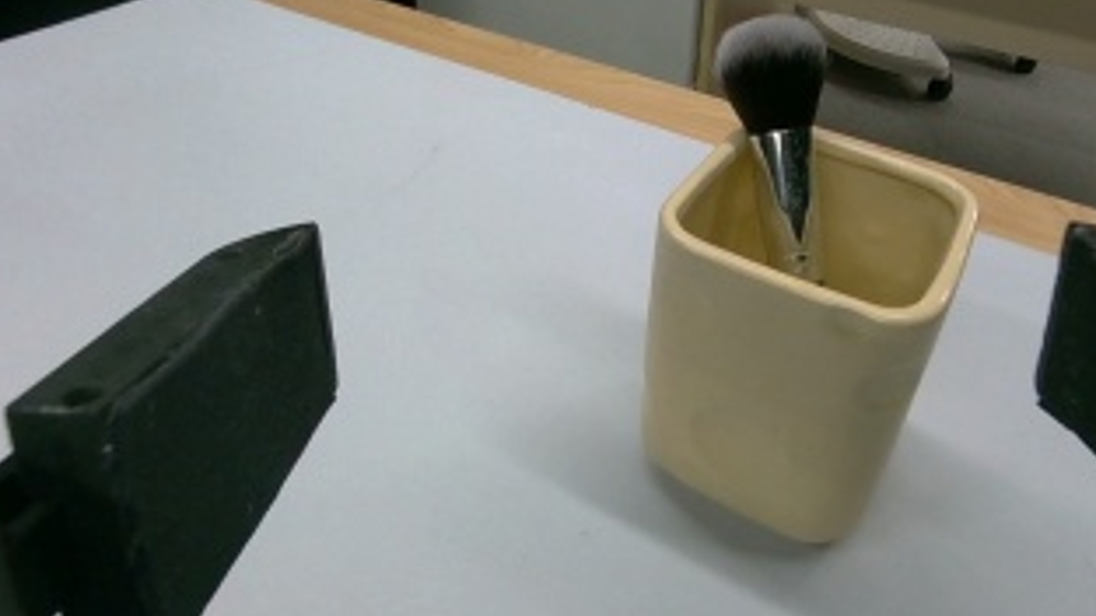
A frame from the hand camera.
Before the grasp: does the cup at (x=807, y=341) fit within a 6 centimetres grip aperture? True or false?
false
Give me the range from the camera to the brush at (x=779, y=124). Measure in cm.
24.0 centimetres
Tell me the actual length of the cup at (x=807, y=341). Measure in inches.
5.0 inches
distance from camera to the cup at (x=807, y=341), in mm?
198 millimetres
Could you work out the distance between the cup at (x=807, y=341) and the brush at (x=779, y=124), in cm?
7.4 centimetres
